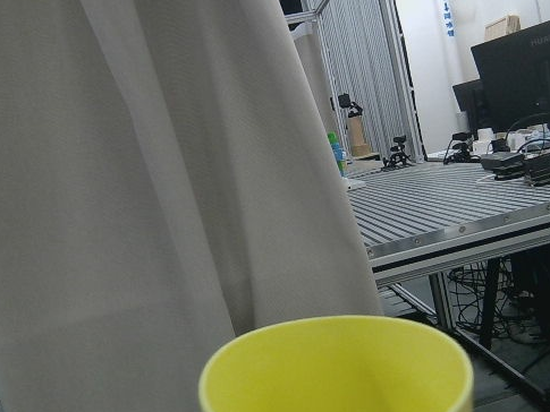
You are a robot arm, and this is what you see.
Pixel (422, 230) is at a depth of 0.870 metres.
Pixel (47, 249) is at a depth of 0.797 metres.
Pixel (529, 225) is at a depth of 0.850 metres.
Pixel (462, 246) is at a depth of 0.860 metres.
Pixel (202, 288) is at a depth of 0.747 metres.
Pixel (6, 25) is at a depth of 0.789 metres.
